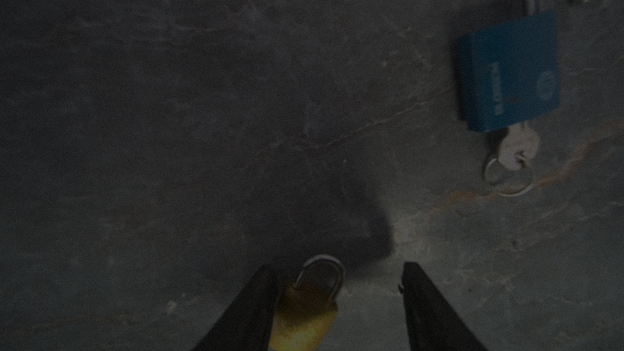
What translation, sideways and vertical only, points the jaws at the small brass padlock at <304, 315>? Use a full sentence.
You point straight at the small brass padlock at <304, 315> after moving 1.1cm to the left and 0.9cm down.
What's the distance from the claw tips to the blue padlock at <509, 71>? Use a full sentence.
The distance separating the blue padlock at <509, 71> from the fingertips is 9.9cm.
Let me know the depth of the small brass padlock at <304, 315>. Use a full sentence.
The range from the camera to the small brass padlock at <304, 315> is 9.2cm.
